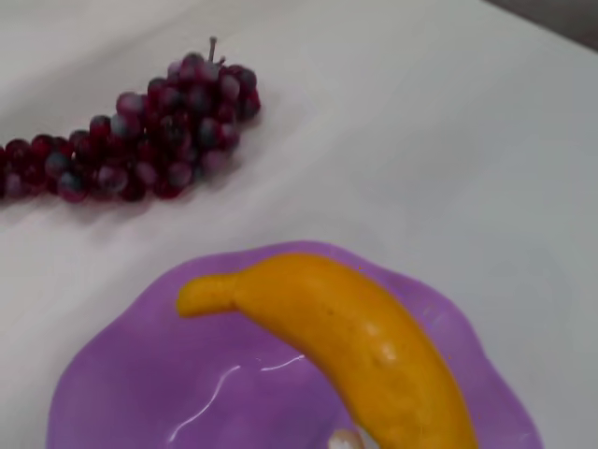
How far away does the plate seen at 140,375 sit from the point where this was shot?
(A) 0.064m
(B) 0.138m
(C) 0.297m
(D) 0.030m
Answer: C
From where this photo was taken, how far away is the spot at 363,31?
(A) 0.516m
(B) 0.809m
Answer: A
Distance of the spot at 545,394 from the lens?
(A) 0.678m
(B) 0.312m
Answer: B
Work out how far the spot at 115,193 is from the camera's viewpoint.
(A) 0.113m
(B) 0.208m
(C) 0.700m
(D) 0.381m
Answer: D
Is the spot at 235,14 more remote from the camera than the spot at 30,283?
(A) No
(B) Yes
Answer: B
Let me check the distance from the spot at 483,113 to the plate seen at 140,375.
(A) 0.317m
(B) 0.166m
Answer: A
